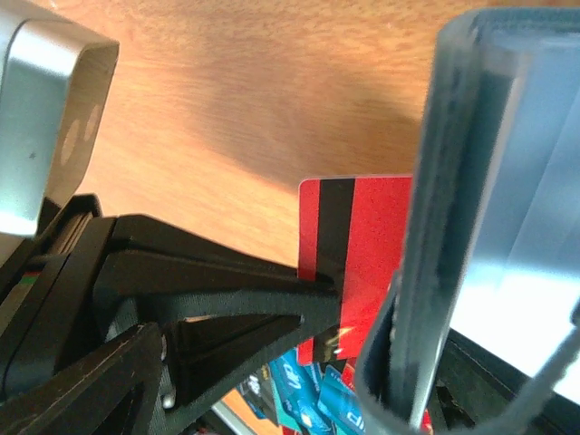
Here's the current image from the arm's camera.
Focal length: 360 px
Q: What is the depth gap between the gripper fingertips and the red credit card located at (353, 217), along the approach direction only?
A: 3.7 cm
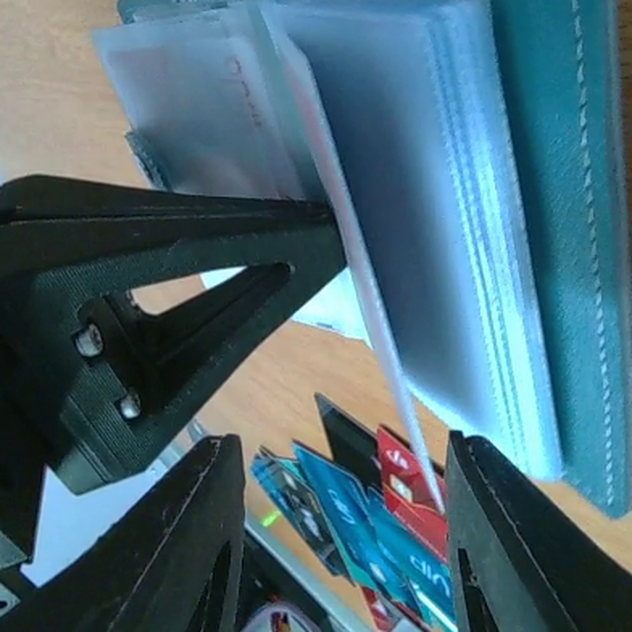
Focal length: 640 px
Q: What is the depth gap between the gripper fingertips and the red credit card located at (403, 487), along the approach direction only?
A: 9.7 cm
